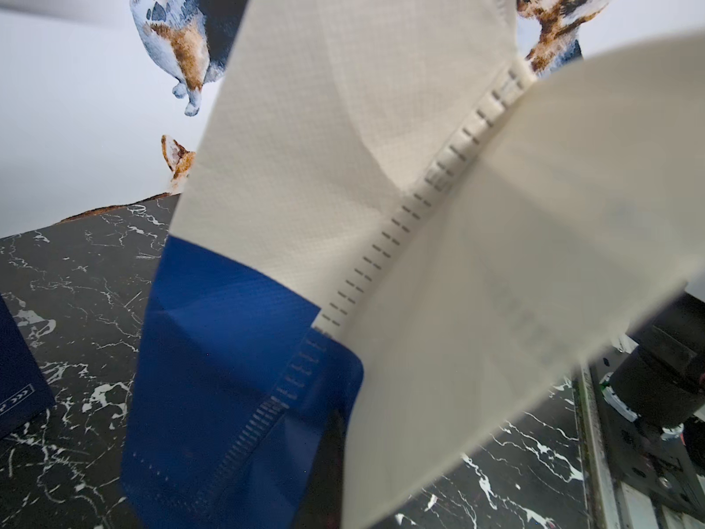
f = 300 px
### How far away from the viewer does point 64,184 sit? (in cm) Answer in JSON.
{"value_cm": 43.5}

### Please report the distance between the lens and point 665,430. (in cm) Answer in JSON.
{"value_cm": 30.7}

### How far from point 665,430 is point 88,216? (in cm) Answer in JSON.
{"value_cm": 79.6}

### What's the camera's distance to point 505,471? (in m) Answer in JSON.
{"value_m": 0.265}

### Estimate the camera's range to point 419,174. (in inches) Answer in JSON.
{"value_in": 2.4}

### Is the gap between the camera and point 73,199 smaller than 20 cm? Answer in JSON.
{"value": false}

